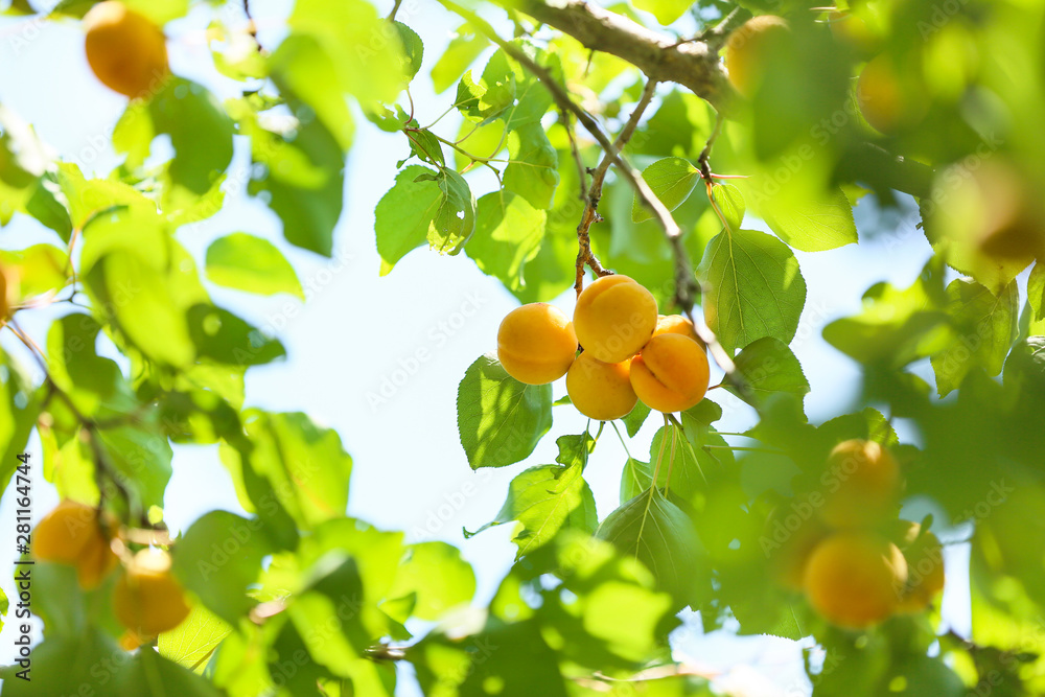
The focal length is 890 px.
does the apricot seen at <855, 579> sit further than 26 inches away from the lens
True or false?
False

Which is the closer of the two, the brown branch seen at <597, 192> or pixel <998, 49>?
Pixel <998, 49>

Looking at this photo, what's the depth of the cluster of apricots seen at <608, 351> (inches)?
Around 18.4 inches

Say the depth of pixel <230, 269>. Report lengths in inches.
Around 13.9 inches

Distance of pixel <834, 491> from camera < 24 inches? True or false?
True

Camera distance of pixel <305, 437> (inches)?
Around 13.3 inches

